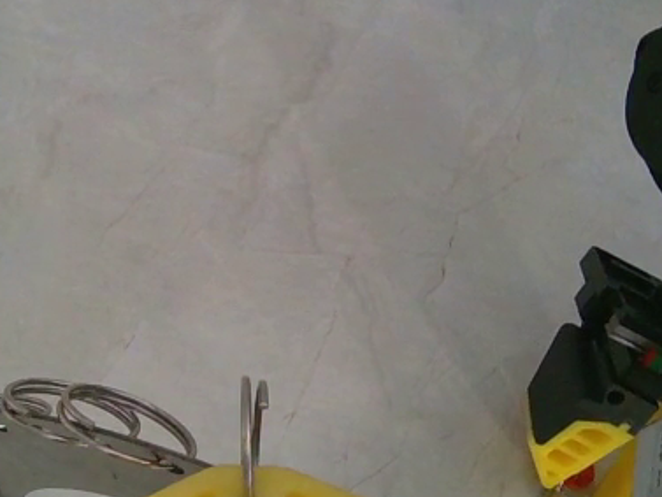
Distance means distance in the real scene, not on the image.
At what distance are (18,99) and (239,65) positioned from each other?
13.9cm

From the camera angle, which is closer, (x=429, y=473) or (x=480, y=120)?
(x=429, y=473)

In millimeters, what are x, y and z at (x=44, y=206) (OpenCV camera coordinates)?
(-143, -21, 331)

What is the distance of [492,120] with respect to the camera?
18.89 inches

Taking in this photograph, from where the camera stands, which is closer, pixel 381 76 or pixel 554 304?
pixel 554 304

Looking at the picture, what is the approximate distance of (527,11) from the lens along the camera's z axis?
57.8 cm

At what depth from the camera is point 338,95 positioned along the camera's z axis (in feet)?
1.47

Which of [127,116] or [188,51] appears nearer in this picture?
[127,116]

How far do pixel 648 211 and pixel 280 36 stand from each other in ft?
0.88

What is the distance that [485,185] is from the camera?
439 mm

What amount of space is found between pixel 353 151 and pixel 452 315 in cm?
11.6

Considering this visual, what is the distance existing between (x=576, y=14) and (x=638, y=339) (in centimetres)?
41.2

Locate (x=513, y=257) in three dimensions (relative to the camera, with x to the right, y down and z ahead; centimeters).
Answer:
(10.3, 0.5, 41.0)

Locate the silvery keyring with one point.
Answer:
(251, 436)

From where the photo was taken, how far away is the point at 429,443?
32.4 centimetres

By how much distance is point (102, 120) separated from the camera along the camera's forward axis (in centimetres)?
37.5

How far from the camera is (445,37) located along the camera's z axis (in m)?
0.52

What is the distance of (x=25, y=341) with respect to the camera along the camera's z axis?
288 mm
